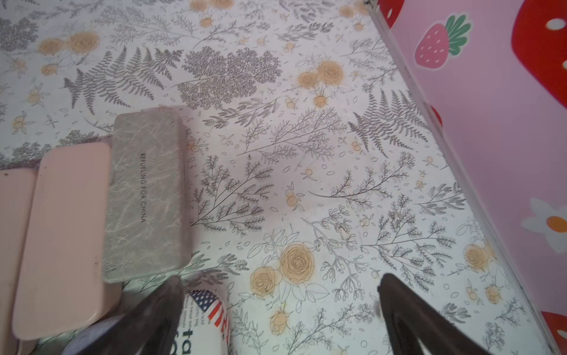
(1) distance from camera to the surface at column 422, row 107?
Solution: About 32.8 cm from the camera.
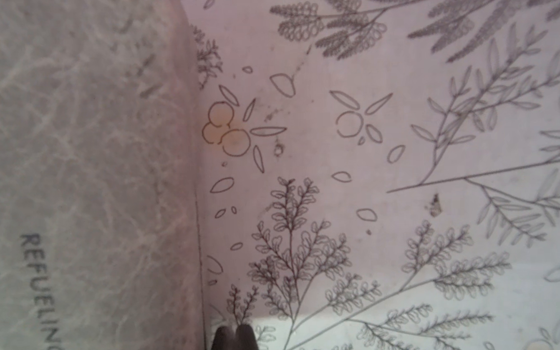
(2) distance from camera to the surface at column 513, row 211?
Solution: About 10.7 cm from the camera.
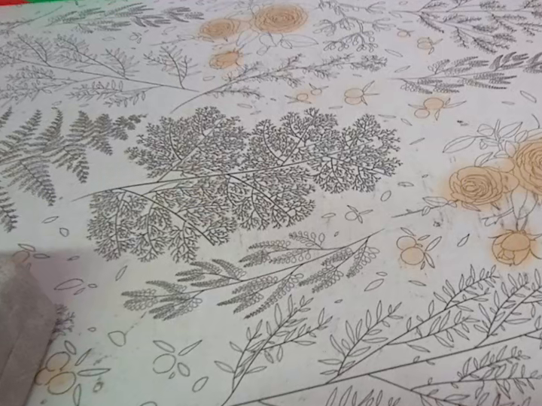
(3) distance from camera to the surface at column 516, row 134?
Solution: About 27.4 cm from the camera.
